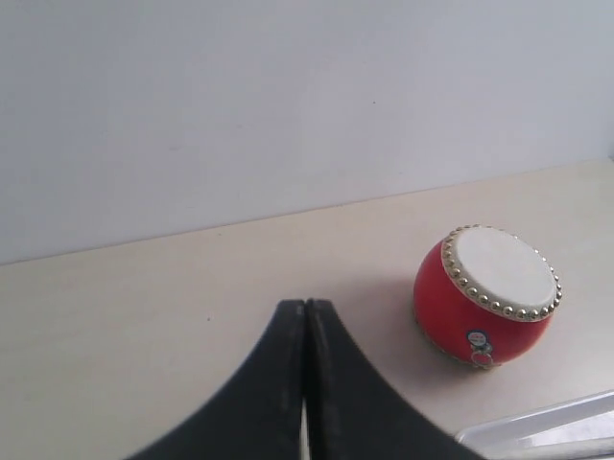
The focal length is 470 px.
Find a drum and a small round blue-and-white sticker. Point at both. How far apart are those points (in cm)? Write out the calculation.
Drum: pixel (450, 296), depth ≈ 47.4 cm
Small round blue-and-white sticker: pixel (477, 339), depth ≈ 46.7 cm
Offset in the image plane ≈ 4.7 cm
Depth offset = 47.4 - 46.7 = 0.7 cm
Distance = sqrt(offset in the image plane^2 + depth offset^2) = sqrt(4.7^2 + 0.7^2) = 4.8 cm
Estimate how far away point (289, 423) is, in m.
0.067
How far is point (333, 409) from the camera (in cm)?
7.1
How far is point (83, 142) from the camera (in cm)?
43.8
